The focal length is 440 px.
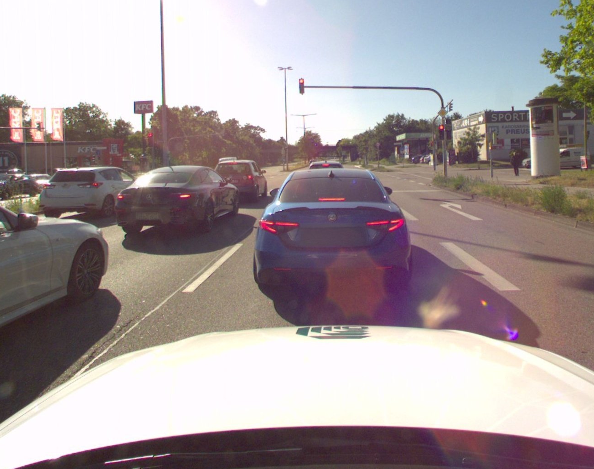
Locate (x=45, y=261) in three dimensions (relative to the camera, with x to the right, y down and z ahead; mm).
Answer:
(-2373, 213, 4485)

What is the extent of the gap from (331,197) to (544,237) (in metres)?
5.72

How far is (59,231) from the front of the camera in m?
4.76

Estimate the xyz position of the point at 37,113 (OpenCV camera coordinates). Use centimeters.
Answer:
(-3064, -1446, 5307)

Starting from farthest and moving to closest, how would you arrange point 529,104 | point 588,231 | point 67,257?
point 529,104
point 588,231
point 67,257

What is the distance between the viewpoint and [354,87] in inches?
929

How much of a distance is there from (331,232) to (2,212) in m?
3.00

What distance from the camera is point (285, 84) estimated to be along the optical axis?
5939 cm

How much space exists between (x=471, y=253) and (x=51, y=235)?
19.1ft

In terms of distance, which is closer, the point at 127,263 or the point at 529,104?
the point at 127,263

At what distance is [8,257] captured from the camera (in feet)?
13.2

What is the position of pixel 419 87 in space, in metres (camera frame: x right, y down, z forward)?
(6.89, -8.09, 23.33)

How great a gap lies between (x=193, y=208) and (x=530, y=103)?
63.3 feet

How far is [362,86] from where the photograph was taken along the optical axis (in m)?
23.6

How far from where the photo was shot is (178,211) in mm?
8958

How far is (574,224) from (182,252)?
329 inches

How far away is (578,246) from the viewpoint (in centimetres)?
742

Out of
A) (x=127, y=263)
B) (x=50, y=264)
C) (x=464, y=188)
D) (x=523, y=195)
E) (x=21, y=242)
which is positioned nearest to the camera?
(x=21, y=242)

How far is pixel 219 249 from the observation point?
7.86m

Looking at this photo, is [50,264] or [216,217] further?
[216,217]

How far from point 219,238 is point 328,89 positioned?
1713 cm

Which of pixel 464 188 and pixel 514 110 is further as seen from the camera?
pixel 514 110

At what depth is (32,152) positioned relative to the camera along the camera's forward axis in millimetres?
70846
